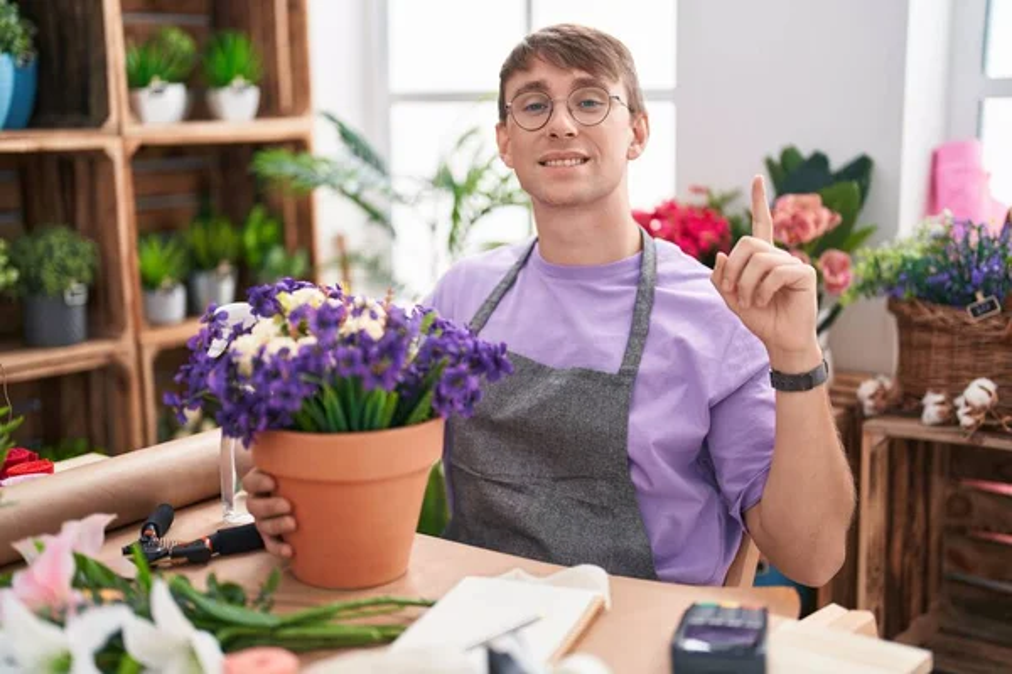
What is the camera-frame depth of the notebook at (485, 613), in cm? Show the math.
Opposite edges: (392, 647), (605, 603)
Physical size across the line of sight ≈ 20.9 cm
Size in the image = sqrt((605 - 392)^2 + (647 - 603)^2) = 217 px
Focal length ≈ 1220 px
Depth = focal length * physical size / size in the image = 1220 * 20.9 / 217 = 117.5 cm
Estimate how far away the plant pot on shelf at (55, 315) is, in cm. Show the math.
Opposite edges: (24, 315), (87, 315)
Physical size across the line of sight ≈ 15.8 cm
Size in the image = 87 - 24 = 63 px
Depth = focal length * physical size / size in the image = 1220 * 15.8 / 63 = 306.0 cm
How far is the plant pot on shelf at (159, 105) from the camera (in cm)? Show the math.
Opposite edges: (130, 102), (188, 102)
Physical size across the line of sight ≈ 15.4 cm
Size in the image = 188 - 130 = 58 px
Depth = focal length * physical size / size in the image = 1220 * 15.4 / 58 = 323.9 cm
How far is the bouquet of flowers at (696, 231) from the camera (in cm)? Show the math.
Opposite edges: (635, 219), (742, 219)
Physical size across the line of sight ≈ 24.2 cm
Size in the image = 742 - 635 = 107 px
Depth = focal length * physical size / size in the image = 1220 * 24.2 / 107 = 275.9 cm
